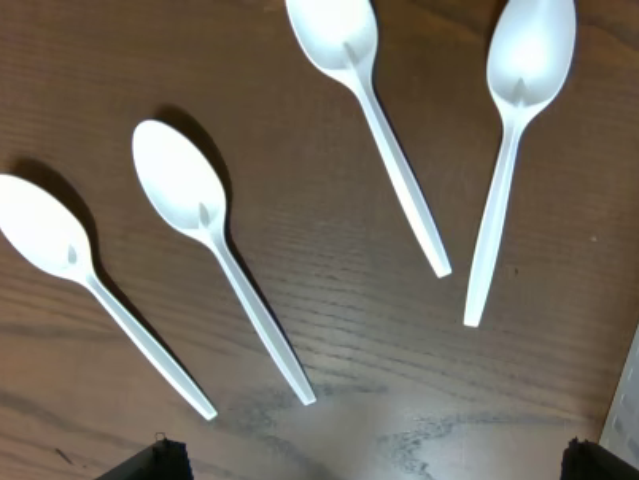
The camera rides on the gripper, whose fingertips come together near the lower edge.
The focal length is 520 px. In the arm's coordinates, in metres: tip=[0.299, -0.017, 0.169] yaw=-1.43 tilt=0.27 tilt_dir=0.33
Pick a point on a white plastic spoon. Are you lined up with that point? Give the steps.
White plastic spoon: at (42, 229)
Spot straight below the gripper: (385, 286)
Offset right in the image ≈ -0.180 m
Offset up in the image ≈ 0.029 m
Image right, in the arm's axes = (cos(yaw), sin(yaw)) = (cos(-1.43), sin(-1.43)) = (0.140, -0.990)
Image up, in the arm's axes = (-sin(yaw), cos(yaw)) = (0.990, 0.140)
Move = offset right * image right + offset up * image up = -0.180 * (0.140, -0.990) + 0.029 * (0.990, 0.140) = (0.004, 0.182) m
Target = tip + move = (0.299, -0.017) + (0.004, 0.182) = (0.303, 0.165) m
Length of the move = sqrt(0.004^2 + 0.182^2) = 0.182 m
Lined up (within 0.02 m)? 0.182 >= 0.02, so no
